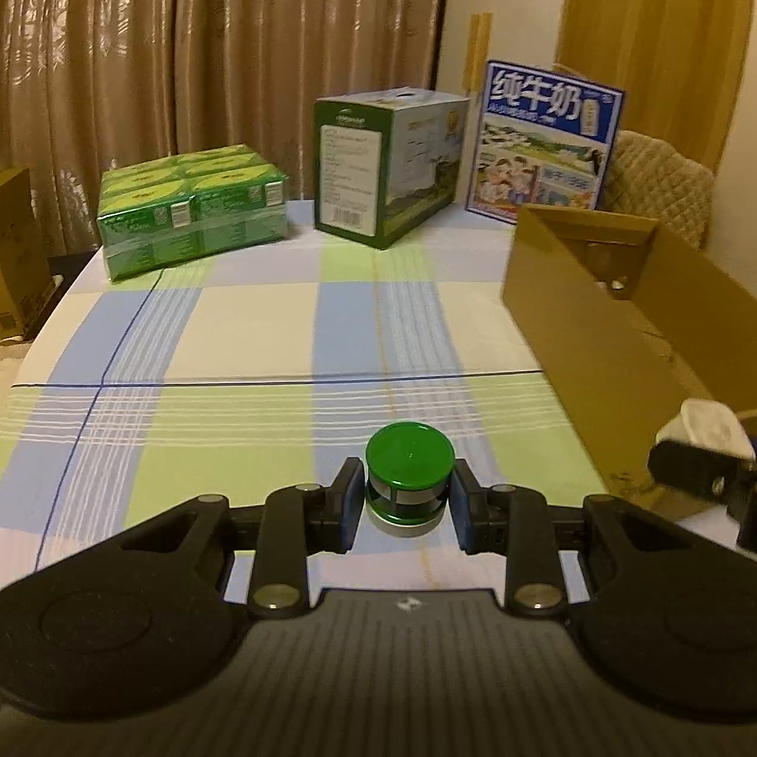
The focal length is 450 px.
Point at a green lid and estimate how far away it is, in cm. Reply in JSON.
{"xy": [408, 455], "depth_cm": 14.3}
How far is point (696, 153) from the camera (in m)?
0.793
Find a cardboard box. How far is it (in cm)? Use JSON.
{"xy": [664, 339], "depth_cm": 52.4}
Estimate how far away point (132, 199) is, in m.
0.486
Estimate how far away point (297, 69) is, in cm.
121.0
